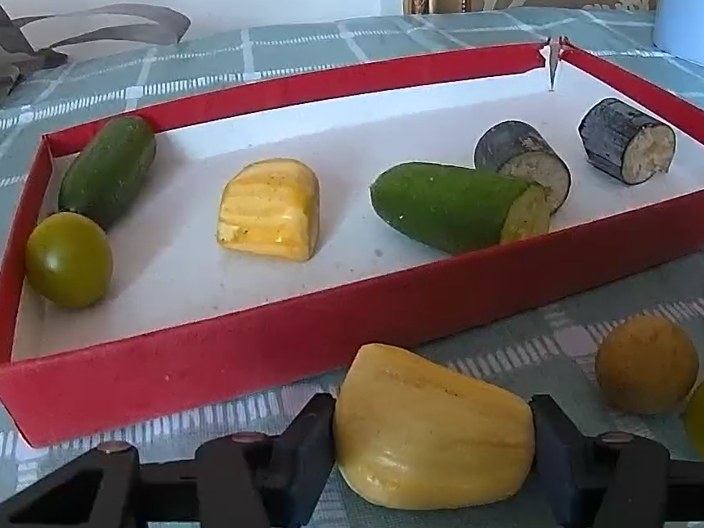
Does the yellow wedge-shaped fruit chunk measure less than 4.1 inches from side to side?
Yep.
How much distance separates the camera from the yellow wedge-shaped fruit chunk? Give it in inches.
Roughly 5.2 inches.
